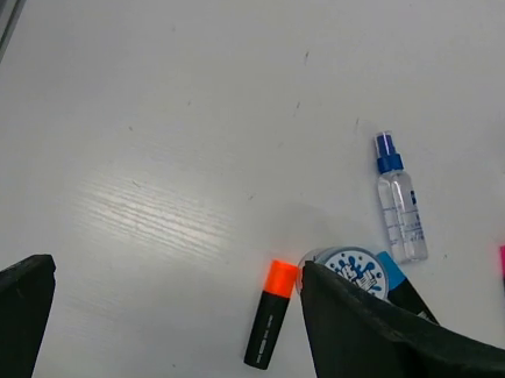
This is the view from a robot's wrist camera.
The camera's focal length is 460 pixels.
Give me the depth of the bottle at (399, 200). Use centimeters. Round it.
44

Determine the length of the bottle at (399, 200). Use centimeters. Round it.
13

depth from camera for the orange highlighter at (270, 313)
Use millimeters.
439

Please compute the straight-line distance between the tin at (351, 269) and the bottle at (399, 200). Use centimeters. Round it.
10

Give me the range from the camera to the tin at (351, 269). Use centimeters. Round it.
39

